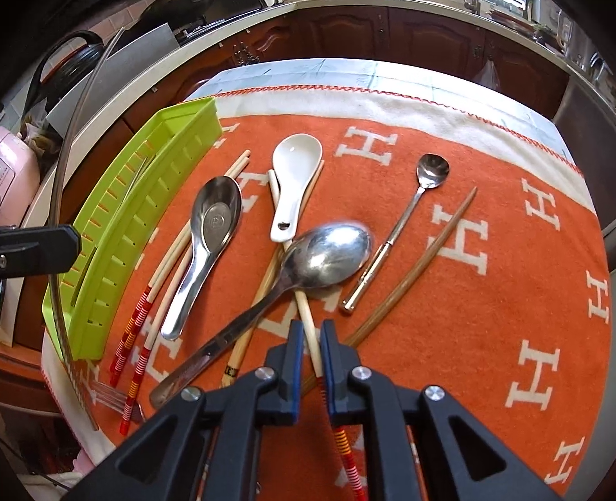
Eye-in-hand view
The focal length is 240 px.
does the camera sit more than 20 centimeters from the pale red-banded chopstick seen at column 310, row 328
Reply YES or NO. NO
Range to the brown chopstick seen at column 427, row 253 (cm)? 13.5 centimeters
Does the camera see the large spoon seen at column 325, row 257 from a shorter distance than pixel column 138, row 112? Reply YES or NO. YES
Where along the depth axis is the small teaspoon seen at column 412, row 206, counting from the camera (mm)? 152 millimeters
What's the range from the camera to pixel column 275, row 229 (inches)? 5.1 inches
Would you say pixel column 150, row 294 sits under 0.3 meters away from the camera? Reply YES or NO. YES
